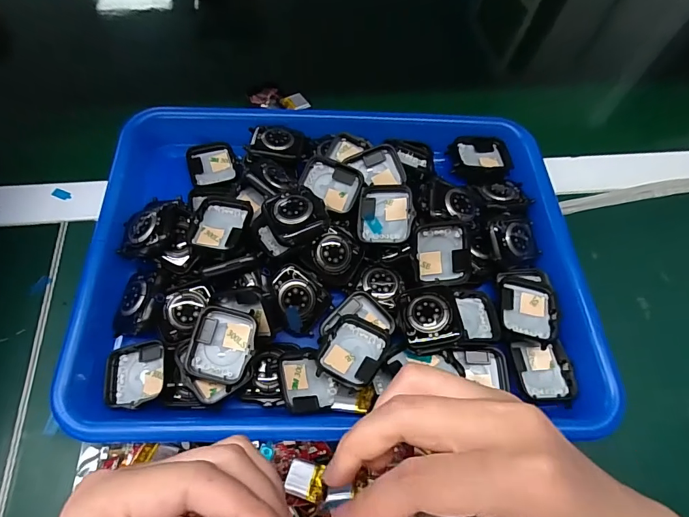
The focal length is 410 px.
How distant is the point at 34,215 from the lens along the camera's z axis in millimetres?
347

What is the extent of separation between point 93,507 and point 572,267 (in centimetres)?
29.7

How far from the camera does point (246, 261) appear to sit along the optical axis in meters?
0.254

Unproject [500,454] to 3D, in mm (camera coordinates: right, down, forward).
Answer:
(55, 69, 152)

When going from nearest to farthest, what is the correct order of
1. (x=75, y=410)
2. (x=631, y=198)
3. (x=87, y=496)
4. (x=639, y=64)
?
(x=87, y=496), (x=75, y=410), (x=631, y=198), (x=639, y=64)

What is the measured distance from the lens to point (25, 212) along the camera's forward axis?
1.107 ft

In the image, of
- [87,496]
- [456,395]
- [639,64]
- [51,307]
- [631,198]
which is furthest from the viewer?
[639,64]

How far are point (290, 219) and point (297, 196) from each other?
0.062ft

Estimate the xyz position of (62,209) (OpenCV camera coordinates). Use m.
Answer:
(-0.270, -0.047, 0.376)

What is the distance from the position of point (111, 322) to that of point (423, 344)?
194 millimetres

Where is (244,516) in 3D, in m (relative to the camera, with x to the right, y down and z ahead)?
(-0.031, 0.081, 0.127)

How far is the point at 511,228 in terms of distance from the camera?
0.965 ft

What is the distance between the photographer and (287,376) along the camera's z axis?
0.242m

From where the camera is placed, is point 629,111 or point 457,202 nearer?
point 457,202

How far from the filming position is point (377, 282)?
0.281 m

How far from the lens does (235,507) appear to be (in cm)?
12.8

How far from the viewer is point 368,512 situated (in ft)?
0.532

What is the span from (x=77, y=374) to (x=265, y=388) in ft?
0.354

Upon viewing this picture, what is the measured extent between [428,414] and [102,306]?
0.203 metres

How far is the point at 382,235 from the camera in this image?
286 millimetres

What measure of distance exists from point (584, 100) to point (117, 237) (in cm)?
105.9

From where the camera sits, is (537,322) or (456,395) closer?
(456,395)

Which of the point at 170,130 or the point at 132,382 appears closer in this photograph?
the point at 132,382
